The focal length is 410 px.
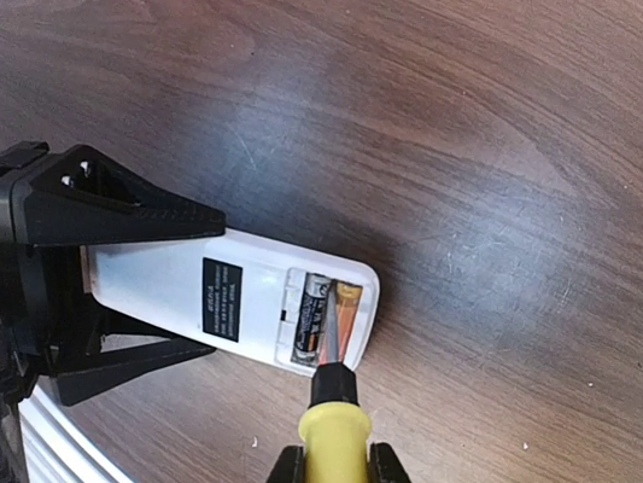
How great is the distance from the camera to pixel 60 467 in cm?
23.2

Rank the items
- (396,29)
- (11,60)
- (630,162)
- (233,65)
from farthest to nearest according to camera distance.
(11,60), (233,65), (396,29), (630,162)

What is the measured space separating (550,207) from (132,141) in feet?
0.764

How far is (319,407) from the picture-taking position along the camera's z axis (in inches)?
3.59

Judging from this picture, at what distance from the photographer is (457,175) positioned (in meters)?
0.179

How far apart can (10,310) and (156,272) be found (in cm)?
6.4

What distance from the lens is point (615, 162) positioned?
0.159 meters

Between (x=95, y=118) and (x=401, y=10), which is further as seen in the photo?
(x=95, y=118)

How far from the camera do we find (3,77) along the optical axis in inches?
11.10

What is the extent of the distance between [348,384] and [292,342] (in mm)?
63

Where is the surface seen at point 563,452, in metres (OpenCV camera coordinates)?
(0.117, 0.102, 0.156)

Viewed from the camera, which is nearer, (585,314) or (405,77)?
(585,314)

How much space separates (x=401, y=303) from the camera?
0.182 meters

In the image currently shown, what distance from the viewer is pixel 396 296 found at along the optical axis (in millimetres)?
183

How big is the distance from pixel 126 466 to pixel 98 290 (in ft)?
0.432

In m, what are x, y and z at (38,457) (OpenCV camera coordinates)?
(-0.226, 0.170, 0.239)

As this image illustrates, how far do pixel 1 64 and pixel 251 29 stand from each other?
11.15 inches

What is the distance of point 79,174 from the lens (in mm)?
139

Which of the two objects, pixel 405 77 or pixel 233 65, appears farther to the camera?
pixel 233 65

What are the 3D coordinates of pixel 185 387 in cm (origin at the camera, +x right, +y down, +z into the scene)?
(-7.5, 8.0, 20.7)

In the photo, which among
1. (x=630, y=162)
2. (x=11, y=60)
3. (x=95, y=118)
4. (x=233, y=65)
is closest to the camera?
(x=630, y=162)

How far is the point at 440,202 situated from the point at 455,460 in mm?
124

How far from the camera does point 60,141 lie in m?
0.247
